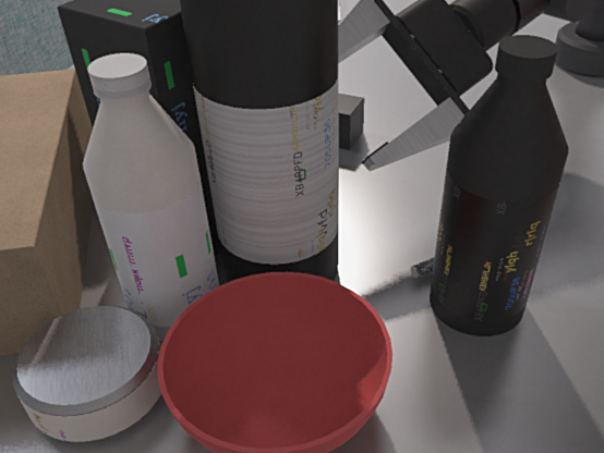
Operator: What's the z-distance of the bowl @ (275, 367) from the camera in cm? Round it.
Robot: 40 cm
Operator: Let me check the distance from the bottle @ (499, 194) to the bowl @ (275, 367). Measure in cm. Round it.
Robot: 18 cm
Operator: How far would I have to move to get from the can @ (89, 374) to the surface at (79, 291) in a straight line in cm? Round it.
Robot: 11 cm
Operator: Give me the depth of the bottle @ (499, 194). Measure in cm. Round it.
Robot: 35 cm
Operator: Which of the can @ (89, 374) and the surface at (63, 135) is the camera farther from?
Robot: The surface at (63, 135)
